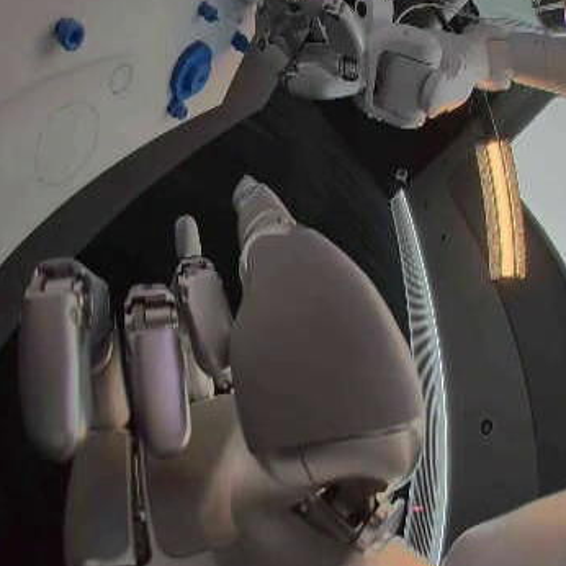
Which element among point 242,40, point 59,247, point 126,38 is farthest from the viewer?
point 242,40

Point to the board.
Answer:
(12,116)

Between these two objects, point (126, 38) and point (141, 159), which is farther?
point (141, 159)

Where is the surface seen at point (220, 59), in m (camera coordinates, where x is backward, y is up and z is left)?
(-0.233, 0.250, 0.080)

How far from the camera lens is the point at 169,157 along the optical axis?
31.8cm

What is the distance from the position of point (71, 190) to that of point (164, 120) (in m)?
0.139

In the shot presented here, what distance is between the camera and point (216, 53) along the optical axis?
0.216 meters

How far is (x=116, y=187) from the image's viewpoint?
0.222m

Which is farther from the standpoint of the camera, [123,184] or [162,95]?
[123,184]

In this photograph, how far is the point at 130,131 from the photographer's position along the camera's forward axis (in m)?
0.172

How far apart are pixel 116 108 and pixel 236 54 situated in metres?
0.220

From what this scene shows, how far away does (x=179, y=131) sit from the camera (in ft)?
0.955

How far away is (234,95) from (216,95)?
0.373 feet

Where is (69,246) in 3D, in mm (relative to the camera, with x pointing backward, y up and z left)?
(-180, 31, 253)

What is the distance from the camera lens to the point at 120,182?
22.3cm

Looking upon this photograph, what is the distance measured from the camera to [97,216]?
21.2 centimetres

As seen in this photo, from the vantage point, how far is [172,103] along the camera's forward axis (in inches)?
8.02

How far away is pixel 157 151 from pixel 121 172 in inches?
2.91
